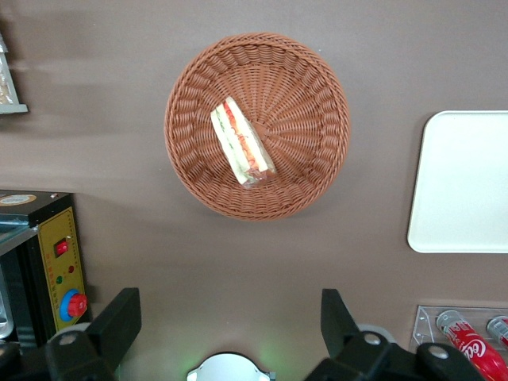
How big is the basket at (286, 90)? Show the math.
Physical size ≈ 29.1 cm
Opposite edges: (257, 33), (257, 220)
Apparent size = 220 − 33 = 187 px
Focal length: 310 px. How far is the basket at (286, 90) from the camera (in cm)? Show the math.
Distance = focal length × physical size / apparent size = 310 × 29.1 / 187 = 48.2 cm
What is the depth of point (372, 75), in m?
0.507
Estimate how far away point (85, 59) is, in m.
0.513
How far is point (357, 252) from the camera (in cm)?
60.4
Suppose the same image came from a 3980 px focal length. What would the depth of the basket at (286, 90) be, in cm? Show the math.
Distance = focal length × physical size / apparent size = 3980 × 29.1 / 187 = 619.3 cm
